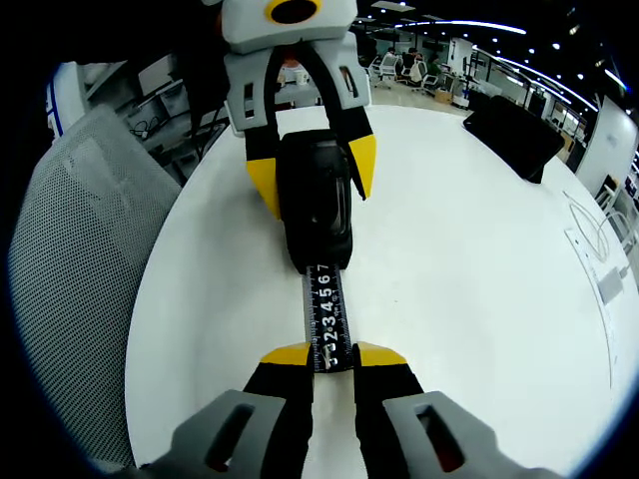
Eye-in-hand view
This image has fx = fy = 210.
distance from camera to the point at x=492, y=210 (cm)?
around 19.5cm
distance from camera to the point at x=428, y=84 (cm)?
around 322.3cm
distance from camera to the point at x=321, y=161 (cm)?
around 11.0cm
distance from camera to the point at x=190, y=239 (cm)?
around 18.6cm
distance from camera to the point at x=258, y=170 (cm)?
around 12.8cm
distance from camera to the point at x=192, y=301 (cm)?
around 14.4cm
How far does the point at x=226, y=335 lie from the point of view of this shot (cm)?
around 12.9cm
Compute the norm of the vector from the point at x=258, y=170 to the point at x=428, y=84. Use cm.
around 516.8cm
